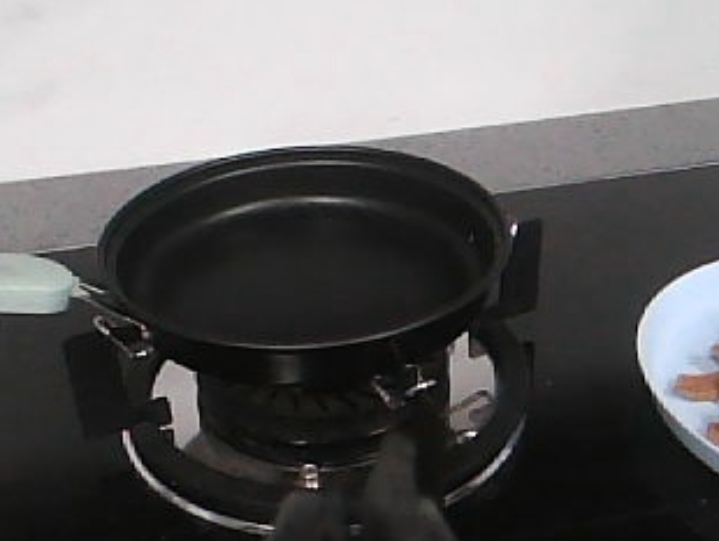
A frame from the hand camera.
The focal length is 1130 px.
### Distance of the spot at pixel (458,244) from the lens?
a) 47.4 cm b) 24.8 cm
a)

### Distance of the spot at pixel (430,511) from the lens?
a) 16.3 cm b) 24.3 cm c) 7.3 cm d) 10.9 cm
d)

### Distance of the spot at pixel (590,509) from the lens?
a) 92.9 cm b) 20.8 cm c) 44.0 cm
c)

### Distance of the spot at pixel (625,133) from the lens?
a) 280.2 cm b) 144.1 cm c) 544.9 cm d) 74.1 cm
d)

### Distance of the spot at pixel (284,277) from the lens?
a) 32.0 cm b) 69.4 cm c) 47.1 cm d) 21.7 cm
c)

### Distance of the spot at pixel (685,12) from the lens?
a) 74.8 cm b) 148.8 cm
a)

